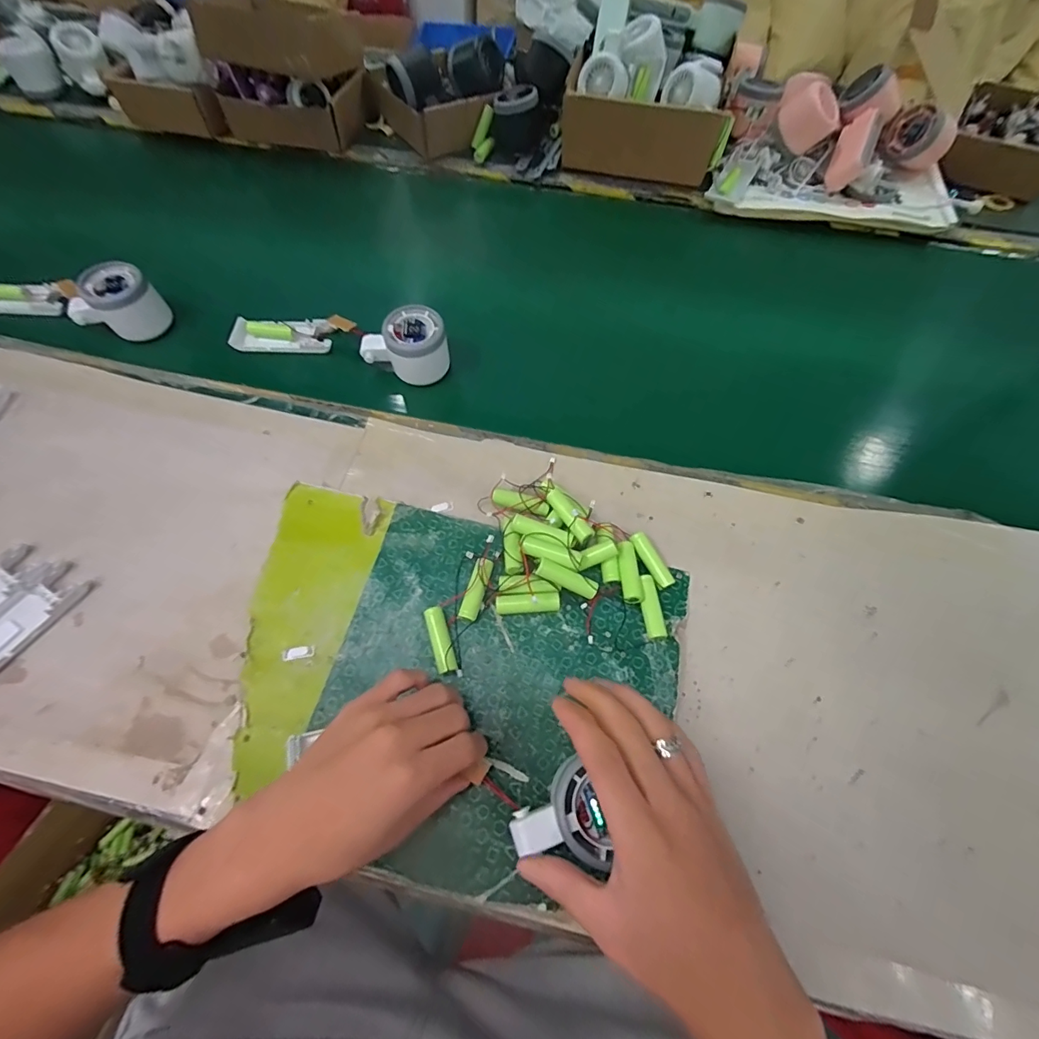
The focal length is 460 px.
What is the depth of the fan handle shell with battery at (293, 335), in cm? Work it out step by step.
Edges: (229, 335), (359, 331)
True size ≈ 13.8 cm
Apparent size = √((359 − 229)² + (335 − 331)²) = 130 px
Distance = focal length × true size ÷ apparent size = 460 × 13.8 ÷ 130 = 48.8 cm
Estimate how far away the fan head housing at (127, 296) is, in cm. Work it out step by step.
Edges: (75, 285), (174, 317)
True size ≈ 11.0 cm
Apparent size = √((174 − 75)² + (317 − 285)²) = 104 px
Distance = focal length × true size ÷ apparent size = 460 × 11.0 ÷ 104 = 48.7 cm
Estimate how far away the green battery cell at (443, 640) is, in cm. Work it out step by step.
Edges: (432, 606), (449, 673)
True size ≈ 5.2 cm
Apparent size = √((449 − 432)² + (673 − 606)²) = 69 px
Distance = focal length × true size ÷ apparent size = 460 × 5.2 ÷ 69 = 34.7 cm
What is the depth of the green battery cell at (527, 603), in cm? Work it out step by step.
Edges: (495, 606), (560, 601)
True size ≈ 5.0 cm
Apparent size = √((560 − 495)² + (606 − 601)²) = 65 px
Distance = focal length × true size ÷ apparent size = 460 × 5.0 ÷ 65 = 35.4 cm
